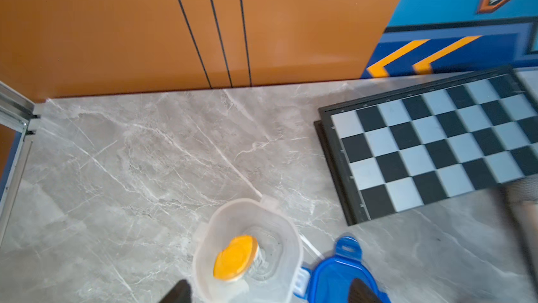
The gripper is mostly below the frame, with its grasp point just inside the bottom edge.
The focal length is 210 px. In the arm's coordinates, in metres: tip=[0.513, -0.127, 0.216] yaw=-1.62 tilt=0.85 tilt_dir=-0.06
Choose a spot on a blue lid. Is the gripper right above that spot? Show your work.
Blue lid: pixel (332, 290)
Spot straight below the gripper: (268, 270)
Error right in the image ≈ 0.079 m
Error up in the image ≈ -0.020 m
Image right, in the arm's axes = (cos(yaw), sin(yaw)) = (cos(-1.62), sin(-1.62)) = (-0.049, -0.999)
Image up, in the arm's axes = (-sin(yaw), cos(yaw)) = (0.999, -0.049)
Move = error right × image right + error up × image up = 0.079 × (-0.049, -0.999) + (-0.020) × (0.999, -0.049) = (-0.024, -0.078) m
Goal = tip + move = (0.513, -0.127) + (-0.024, -0.078) = (0.489, -0.205) m
Distance to move = √((-0.024)² + (-0.078)²) = 0.082 m
Lined up (within 0.02 m)? 0.082 ≥ 0.02, so no
